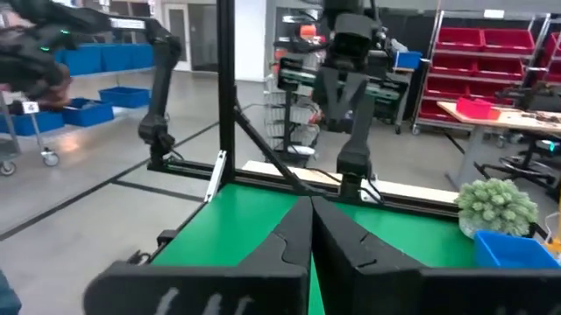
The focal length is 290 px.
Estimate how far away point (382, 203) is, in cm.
76.6
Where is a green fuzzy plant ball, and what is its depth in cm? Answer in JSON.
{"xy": [500, 209], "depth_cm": 59.8}
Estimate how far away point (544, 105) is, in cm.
264.1
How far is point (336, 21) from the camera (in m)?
0.37
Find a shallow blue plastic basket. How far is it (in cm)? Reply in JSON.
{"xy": [503, 250], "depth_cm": 56.7}
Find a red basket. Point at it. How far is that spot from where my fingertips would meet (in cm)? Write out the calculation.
Where the fingertips would meet: at (309, 208), depth ≈ 10.9 cm
Red basket: at (462, 39), depth ≈ 386.4 cm
Forward = object depth − fingertip depth = 386.4 − 10.9 = 375.5 cm
Right of the fingertips ≈ 246.2 cm
Down from the fingertips ≈ -166.7 cm
Distance = √(forward² + right² + down²) = √(375.5² + 246.2² + (-166.7)²) = 479.0 cm
